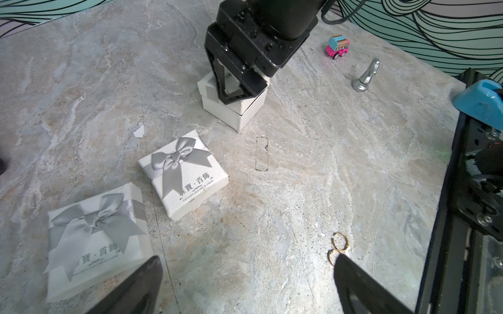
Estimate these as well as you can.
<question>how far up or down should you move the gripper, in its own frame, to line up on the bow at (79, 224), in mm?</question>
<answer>down: 33 millimeters</answer>
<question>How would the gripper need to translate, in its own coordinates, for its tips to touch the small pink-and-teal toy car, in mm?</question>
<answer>right: 186 millimeters, up: 120 millimeters, forward: 362 millimeters</answer>
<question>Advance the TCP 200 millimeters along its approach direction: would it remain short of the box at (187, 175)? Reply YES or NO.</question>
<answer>NO</answer>
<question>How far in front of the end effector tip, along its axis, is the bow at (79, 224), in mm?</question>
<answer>56 millimeters</answer>
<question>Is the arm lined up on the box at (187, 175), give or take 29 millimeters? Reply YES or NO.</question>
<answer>NO</answer>
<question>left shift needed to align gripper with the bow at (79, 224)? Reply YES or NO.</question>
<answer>YES</answer>
